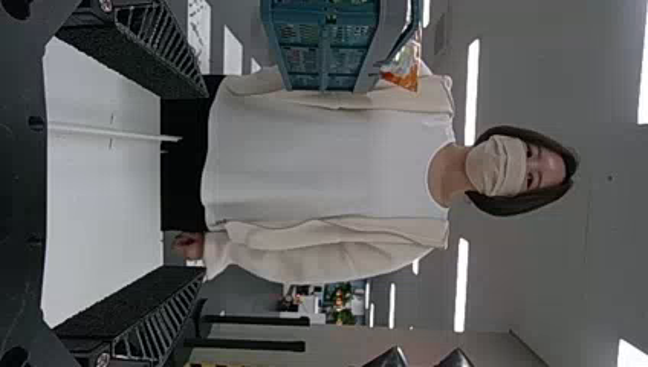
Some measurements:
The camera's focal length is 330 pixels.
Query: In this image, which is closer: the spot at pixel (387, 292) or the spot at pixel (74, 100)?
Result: spot at pixel (74, 100)
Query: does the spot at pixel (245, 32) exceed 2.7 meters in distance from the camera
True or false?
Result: true
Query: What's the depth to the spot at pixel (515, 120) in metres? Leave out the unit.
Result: 3.03
